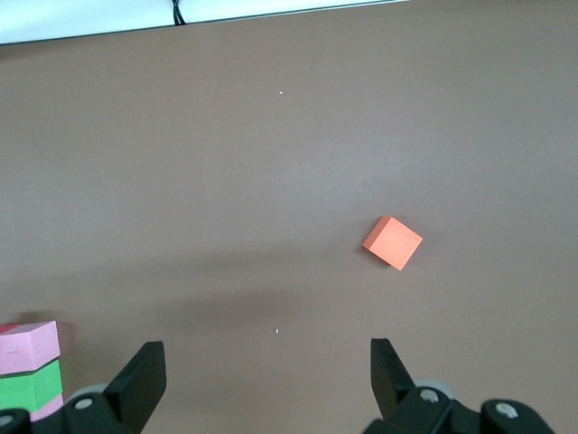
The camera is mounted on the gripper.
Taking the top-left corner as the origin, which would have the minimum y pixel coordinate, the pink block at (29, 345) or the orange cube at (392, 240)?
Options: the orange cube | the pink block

the orange cube

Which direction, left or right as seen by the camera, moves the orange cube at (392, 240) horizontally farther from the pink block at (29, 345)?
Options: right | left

right

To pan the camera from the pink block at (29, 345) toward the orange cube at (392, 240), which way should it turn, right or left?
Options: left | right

right

